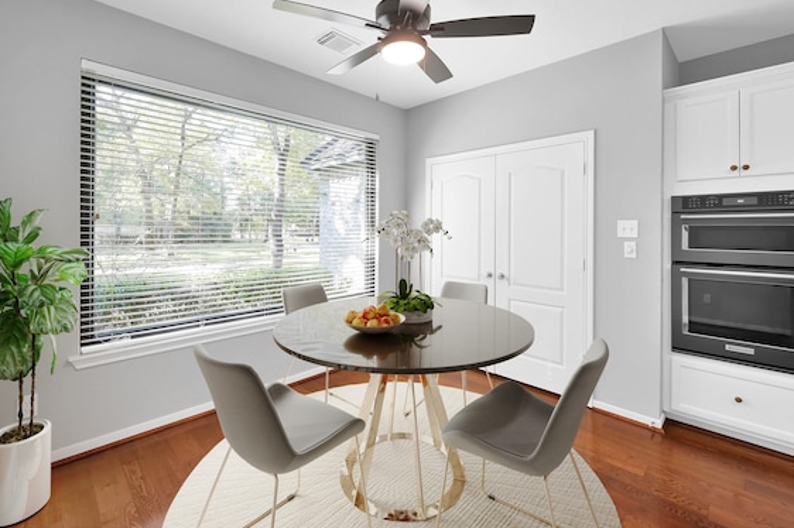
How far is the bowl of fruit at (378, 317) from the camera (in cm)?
165.9
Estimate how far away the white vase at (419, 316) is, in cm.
190.0
